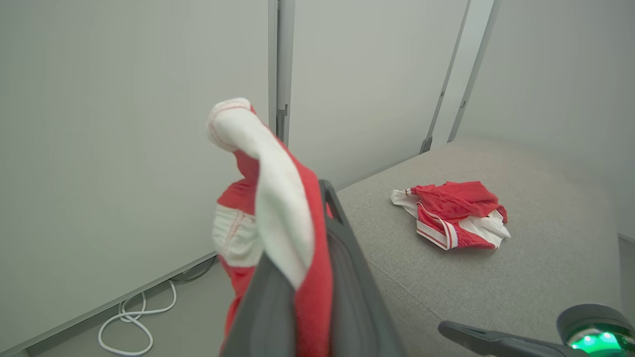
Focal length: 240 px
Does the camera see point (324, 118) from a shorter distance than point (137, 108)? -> No
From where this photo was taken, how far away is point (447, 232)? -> 40.8 centimetres
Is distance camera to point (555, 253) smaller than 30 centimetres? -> No
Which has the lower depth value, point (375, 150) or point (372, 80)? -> Point (372, 80)
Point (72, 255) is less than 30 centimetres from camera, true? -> No
